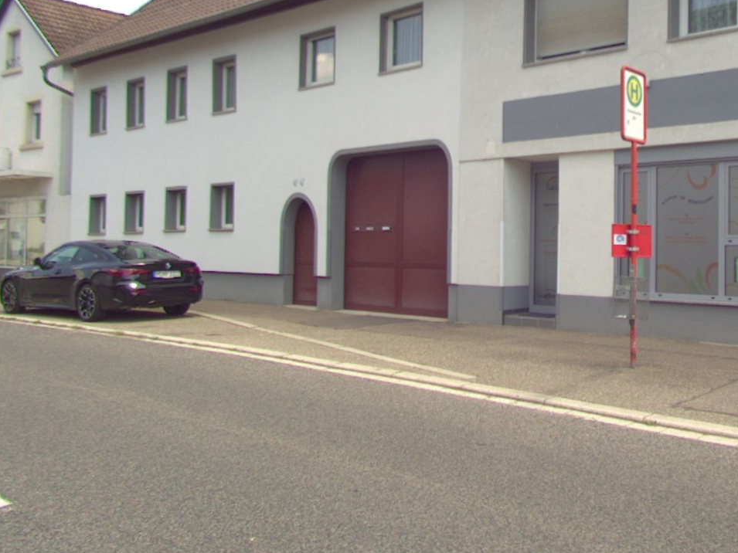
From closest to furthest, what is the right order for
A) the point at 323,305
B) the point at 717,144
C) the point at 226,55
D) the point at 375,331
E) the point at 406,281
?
the point at 717,144 → the point at 375,331 → the point at 406,281 → the point at 323,305 → the point at 226,55

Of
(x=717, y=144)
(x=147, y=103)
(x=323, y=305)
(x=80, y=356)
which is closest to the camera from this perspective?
(x=717, y=144)

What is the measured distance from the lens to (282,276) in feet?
53.7

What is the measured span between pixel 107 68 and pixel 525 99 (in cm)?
1379

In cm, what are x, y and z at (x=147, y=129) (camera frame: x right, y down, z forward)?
(-532, -357, 2005)

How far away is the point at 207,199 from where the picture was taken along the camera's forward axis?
1823 cm

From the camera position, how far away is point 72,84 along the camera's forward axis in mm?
23633

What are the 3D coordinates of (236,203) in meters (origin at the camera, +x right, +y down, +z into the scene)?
(-2.79, -1.56, 17.42)

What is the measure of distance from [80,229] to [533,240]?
1456cm

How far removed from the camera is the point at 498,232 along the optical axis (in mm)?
11949

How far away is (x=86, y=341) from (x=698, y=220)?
8.81m

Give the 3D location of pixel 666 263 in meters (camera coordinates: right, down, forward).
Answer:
(3.97, -0.14, 9.83)

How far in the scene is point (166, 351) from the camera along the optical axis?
10.8 meters

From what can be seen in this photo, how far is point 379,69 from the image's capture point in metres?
14.0

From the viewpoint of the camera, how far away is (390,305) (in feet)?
47.2

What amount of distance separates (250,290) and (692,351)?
34.5 feet

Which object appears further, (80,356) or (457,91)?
(457,91)

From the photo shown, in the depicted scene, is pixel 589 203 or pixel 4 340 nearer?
pixel 589 203

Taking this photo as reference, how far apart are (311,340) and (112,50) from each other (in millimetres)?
11660

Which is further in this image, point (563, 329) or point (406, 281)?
point (406, 281)

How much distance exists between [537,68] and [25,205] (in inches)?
729

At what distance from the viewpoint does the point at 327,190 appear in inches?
597

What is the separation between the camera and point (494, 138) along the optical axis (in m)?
11.9
